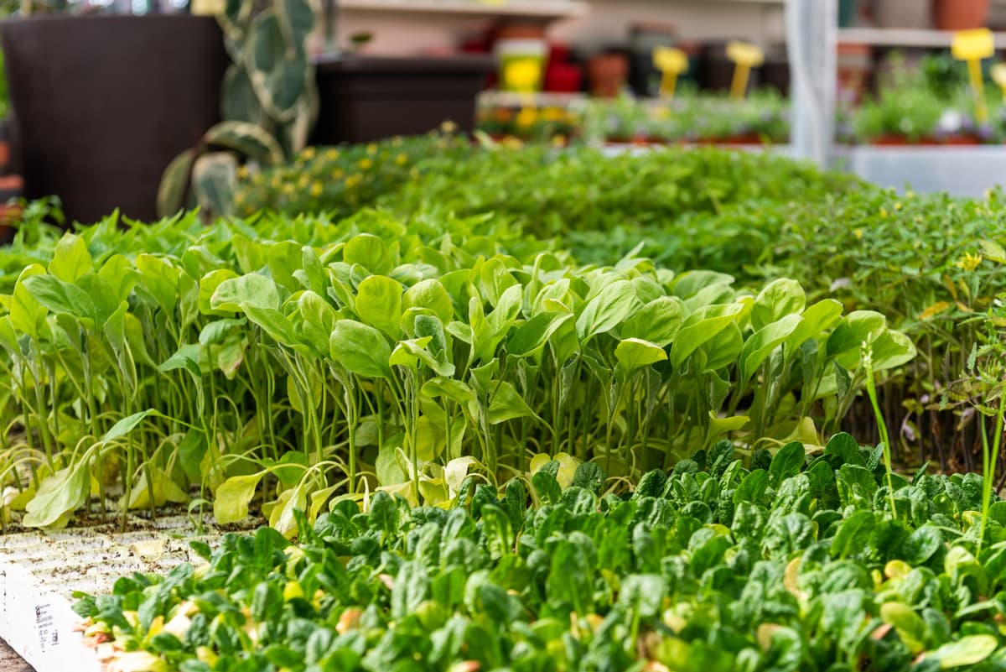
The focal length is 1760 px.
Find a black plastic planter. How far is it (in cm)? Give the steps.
Location: (396, 96)
Endpoints: (321, 106), (484, 84)
Size in the image = sqrt((484 - 321)^2 + (106 - 84)^2) = 164 px
Real size: about 33.4 cm
Distance from the camera = focal length * real size / size in the image = 1760 * 33.4 / 164 = 358.4 cm
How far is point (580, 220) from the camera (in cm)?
280.3
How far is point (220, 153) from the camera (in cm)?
354.1
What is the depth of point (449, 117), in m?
3.655
